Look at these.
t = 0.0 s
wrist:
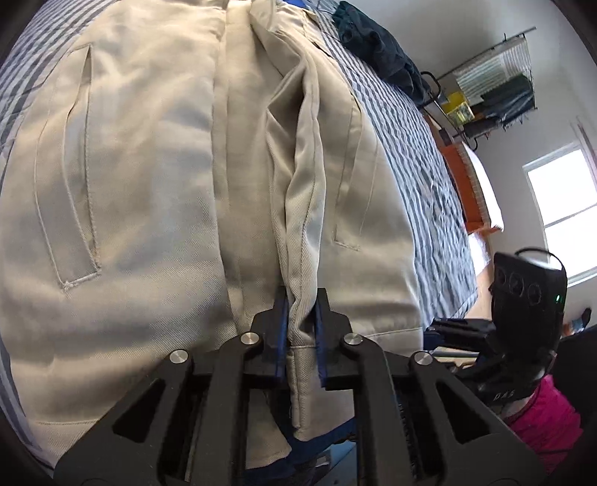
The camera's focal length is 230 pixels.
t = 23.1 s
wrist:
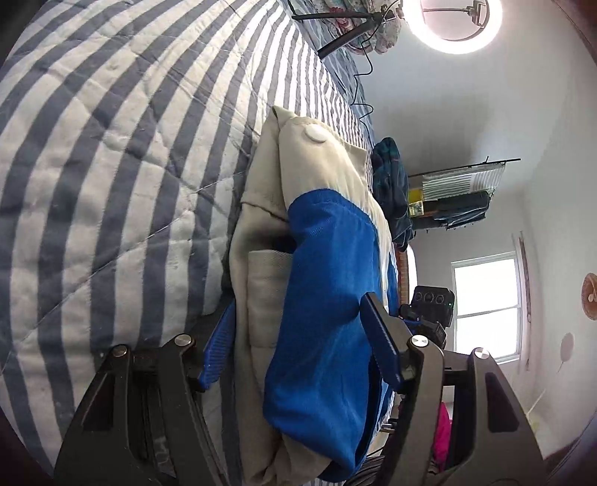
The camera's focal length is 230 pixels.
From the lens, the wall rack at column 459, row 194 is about 2098 mm away.
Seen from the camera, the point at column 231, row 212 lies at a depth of 134 mm.
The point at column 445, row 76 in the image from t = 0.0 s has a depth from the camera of 1314 mm.
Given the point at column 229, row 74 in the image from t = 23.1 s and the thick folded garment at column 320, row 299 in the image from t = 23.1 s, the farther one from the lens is the point at column 229, row 74 in the image from t = 23.1 s.
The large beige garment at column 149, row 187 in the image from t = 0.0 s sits 84 mm from the camera.
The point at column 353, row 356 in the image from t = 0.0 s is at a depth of 71 mm.
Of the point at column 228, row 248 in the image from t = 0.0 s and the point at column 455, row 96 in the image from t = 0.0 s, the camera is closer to the point at column 228, row 248 in the image from t = 0.0 s.
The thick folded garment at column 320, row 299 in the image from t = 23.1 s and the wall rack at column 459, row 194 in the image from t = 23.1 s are 2719 mm apart.
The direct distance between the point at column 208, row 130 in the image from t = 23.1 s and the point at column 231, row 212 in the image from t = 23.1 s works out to 54 mm.
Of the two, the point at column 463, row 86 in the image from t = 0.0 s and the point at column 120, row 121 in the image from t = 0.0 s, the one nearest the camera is the point at column 120, row 121 in the image from t = 0.0 s.
